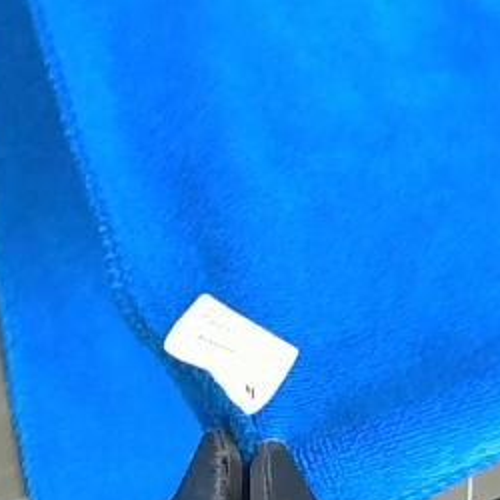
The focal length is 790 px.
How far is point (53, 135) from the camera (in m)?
0.261
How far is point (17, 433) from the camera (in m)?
0.281
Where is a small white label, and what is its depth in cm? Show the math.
Position in the image: (211, 339)
Edge pixels: (180, 320), (279, 386)
Apparent size = √((279 − 180)² + (386 − 320)²) = 119 px
True size ≈ 2.4 cm
Depth = focal length × true size / apparent size = 790 × 2.4 / 119 = 15.9 cm
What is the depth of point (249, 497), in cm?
11.0
